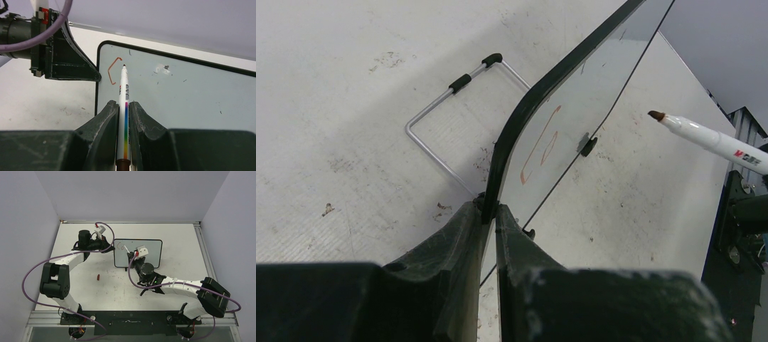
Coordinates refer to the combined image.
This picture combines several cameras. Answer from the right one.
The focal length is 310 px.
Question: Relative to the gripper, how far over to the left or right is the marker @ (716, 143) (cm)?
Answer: right: 10.7 cm

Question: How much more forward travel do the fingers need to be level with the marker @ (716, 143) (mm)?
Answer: 21 mm

